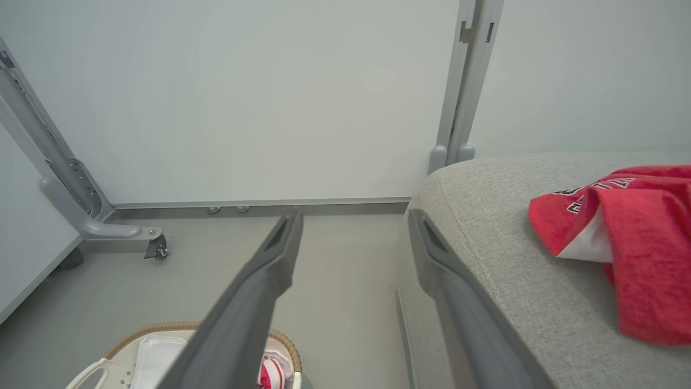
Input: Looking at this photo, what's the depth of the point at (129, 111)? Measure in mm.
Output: Approx. 652 millimetres
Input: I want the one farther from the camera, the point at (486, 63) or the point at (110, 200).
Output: The point at (110, 200)
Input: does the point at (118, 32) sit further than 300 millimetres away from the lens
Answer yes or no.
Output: Yes
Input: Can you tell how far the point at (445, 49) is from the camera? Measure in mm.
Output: Approx. 563 millimetres
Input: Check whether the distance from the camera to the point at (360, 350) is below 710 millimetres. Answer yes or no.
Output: Yes
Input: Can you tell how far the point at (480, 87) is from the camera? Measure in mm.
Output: Approx. 608 millimetres
